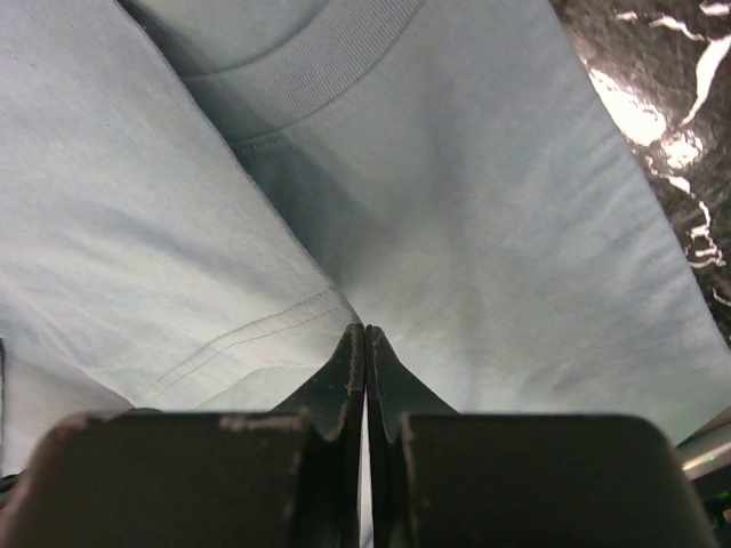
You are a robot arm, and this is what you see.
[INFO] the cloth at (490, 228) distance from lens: 6.1in.
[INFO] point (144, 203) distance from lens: 7.2in.
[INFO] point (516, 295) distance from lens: 6.6in.
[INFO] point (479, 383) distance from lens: 7.8in.
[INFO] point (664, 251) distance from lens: 5.7in.
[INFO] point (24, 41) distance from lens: 6.0in.
